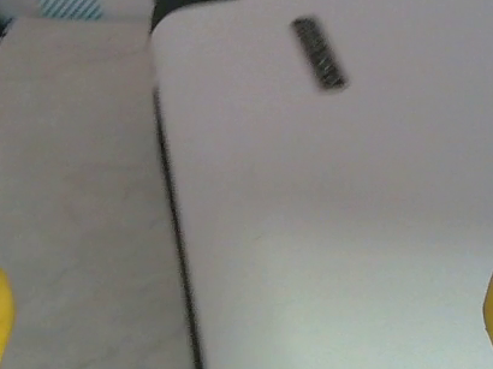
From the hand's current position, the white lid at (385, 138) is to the right.
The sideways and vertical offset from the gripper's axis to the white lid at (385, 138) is 6.5 centimetres right and 3.5 centimetres down.
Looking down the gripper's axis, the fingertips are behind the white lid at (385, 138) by 12.7 centimetres.
